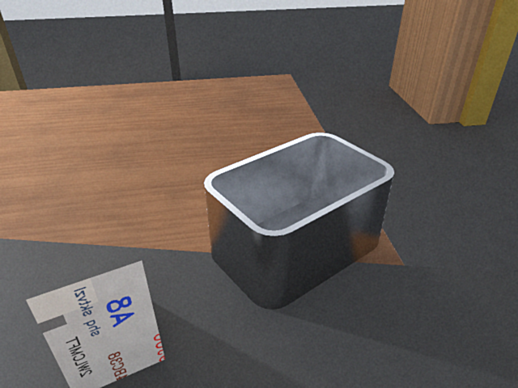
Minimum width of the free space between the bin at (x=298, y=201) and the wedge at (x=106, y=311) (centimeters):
6.9
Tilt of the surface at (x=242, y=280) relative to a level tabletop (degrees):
90
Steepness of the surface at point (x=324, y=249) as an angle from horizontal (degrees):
90
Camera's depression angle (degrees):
36
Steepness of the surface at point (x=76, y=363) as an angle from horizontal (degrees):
90
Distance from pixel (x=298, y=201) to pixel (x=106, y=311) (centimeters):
23.7
